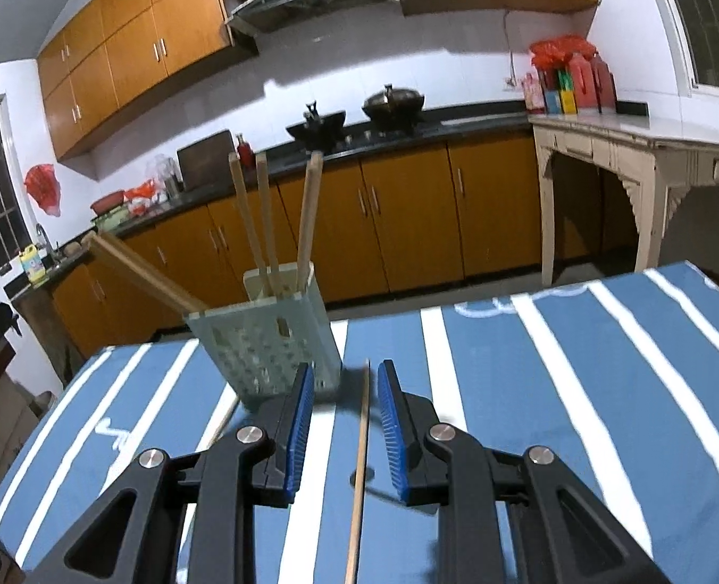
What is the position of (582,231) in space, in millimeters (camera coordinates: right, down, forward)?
(1140, -304, 1374)

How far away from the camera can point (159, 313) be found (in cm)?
181.1

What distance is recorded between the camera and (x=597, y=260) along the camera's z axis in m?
1.468

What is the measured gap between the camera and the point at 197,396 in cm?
39.3

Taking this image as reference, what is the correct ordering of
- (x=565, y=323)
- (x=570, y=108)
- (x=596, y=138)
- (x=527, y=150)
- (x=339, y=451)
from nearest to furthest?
(x=339, y=451) → (x=565, y=323) → (x=596, y=138) → (x=527, y=150) → (x=570, y=108)

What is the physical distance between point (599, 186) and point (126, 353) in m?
1.909

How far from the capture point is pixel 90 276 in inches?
53.82

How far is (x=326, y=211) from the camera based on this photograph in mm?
1431

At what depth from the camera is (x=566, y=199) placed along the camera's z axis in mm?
1304

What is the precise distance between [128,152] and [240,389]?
243.1cm

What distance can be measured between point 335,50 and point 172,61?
3.024ft

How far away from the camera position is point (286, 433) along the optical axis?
0.080 metres

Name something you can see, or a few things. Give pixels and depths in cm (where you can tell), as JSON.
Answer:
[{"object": "pale green perforated utensil holder", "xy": [267, 340], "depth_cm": 29.7}, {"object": "beige side table", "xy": [650, 157]}, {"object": "blue striped tablecloth", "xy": [586, 369], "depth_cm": 28.7}]

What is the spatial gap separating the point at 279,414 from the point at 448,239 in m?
1.476

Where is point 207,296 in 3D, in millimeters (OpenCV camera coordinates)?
(-857, 28, 1716)

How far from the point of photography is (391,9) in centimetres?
134.5

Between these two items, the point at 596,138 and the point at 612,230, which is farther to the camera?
the point at 612,230

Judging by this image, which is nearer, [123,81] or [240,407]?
[240,407]
